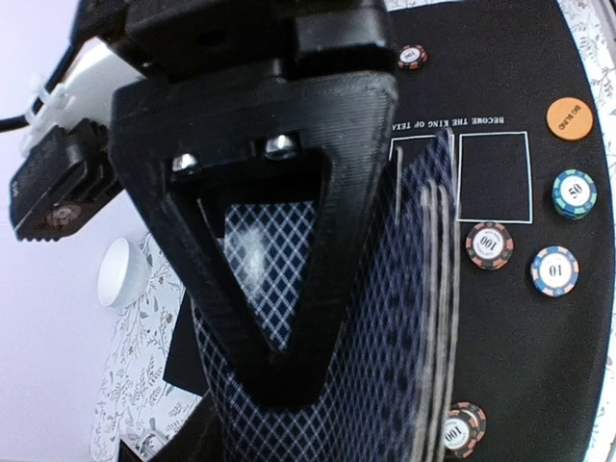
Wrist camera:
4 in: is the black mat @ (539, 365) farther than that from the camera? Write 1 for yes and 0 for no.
1
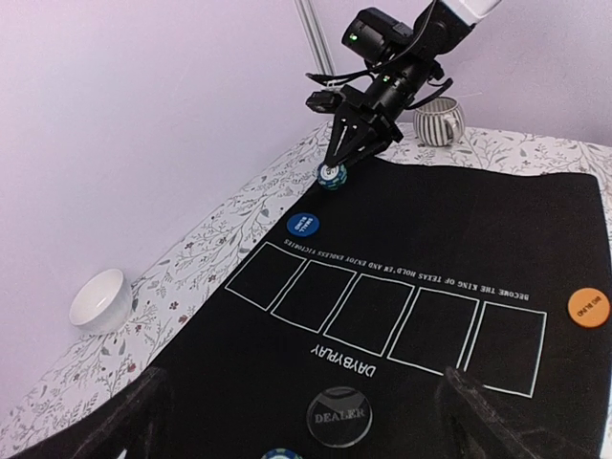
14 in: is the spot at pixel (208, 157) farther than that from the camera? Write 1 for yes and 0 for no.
1
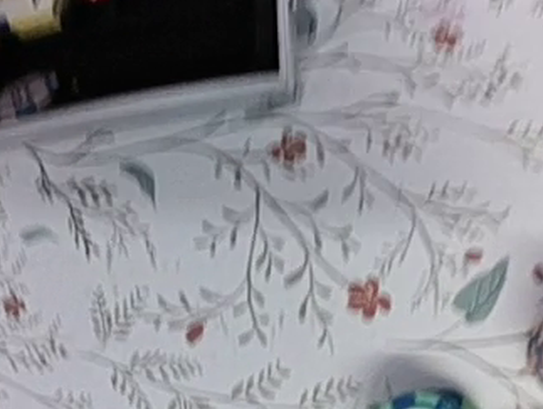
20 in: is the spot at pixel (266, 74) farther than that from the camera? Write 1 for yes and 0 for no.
0
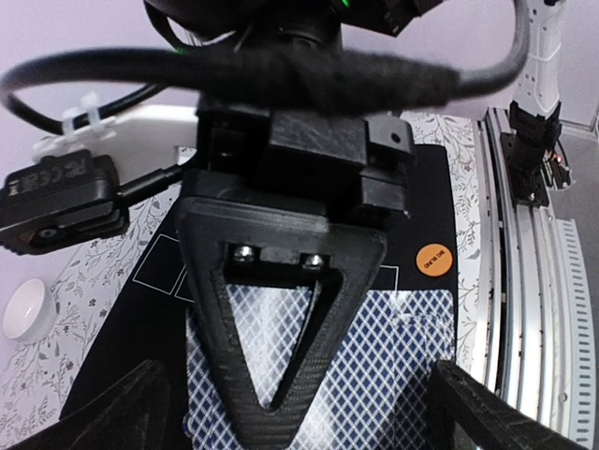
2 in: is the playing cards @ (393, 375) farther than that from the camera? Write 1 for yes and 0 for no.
1
